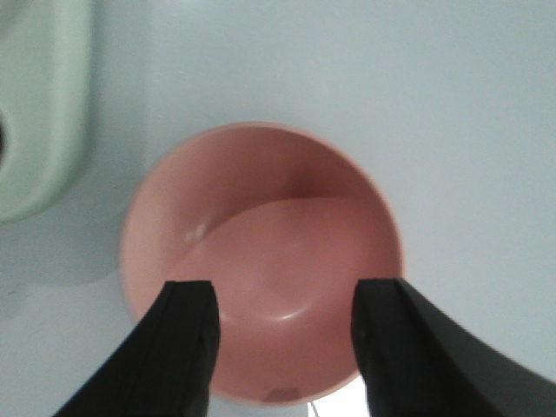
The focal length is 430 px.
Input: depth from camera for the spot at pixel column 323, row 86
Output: 27.3 centimetres.
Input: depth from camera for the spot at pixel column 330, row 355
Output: 22.6 centimetres.
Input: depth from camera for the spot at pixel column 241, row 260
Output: 25.7 centimetres.
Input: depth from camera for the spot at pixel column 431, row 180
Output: 26.7 centimetres.
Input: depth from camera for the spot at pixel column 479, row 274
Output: 26.3 centimetres.
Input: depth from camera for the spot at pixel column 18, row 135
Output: 21.4 centimetres.
